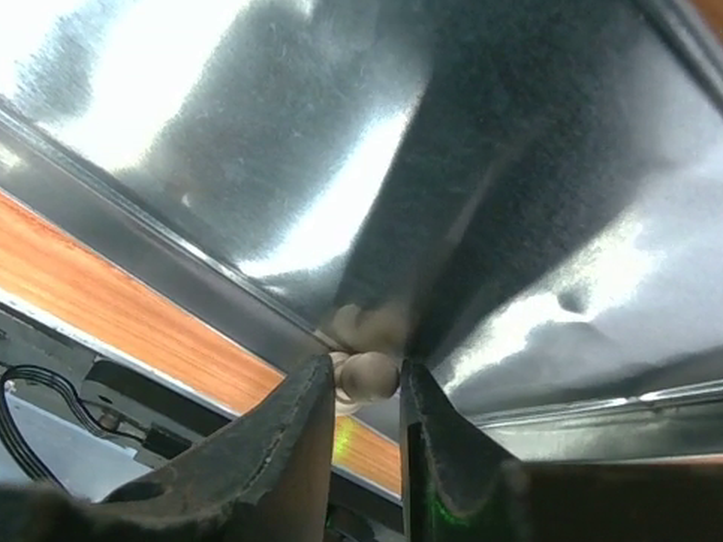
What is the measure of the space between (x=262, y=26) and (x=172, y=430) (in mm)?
204

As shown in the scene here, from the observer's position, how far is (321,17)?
87 millimetres

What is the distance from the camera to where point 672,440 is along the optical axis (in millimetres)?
125

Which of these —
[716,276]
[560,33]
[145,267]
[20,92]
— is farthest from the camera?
[145,267]

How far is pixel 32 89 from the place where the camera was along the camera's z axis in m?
0.123

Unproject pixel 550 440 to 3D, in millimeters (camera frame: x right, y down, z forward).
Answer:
(46, 42, 154)

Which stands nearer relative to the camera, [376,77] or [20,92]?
[376,77]

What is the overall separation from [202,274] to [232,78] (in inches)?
2.43

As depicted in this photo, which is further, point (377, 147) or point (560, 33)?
point (377, 147)

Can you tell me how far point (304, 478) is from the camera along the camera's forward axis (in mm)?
95

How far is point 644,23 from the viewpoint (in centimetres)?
7.2

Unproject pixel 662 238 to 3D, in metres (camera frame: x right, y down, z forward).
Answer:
(0.046, -0.005, 0.096)

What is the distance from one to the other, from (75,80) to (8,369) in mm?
177

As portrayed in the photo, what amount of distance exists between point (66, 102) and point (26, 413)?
262mm

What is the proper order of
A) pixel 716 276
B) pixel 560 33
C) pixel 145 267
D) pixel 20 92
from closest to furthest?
pixel 560 33 → pixel 716 276 → pixel 20 92 → pixel 145 267

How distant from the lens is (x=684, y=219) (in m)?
0.092

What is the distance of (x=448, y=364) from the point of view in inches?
5.88

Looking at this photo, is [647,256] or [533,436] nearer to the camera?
[647,256]

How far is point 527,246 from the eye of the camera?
0.108 m

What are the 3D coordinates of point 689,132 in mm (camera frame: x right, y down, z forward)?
(42, -18, 81)

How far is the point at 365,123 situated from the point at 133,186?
2.39 inches

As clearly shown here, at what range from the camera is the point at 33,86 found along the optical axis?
0.398ft
